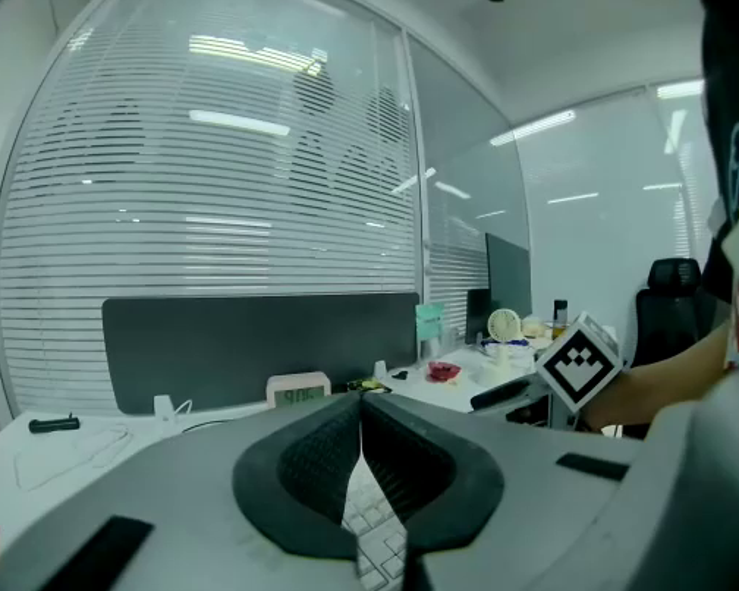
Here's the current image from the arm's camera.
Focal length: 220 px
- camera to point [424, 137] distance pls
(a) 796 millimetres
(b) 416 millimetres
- a
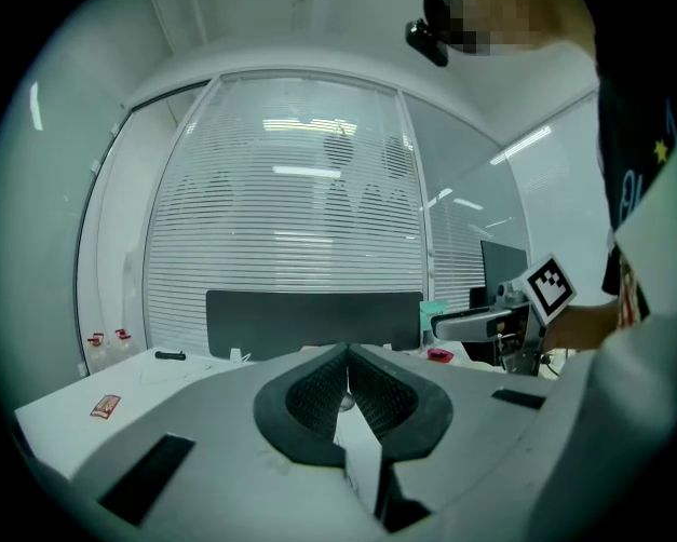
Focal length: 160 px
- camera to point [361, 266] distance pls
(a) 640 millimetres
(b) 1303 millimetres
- a
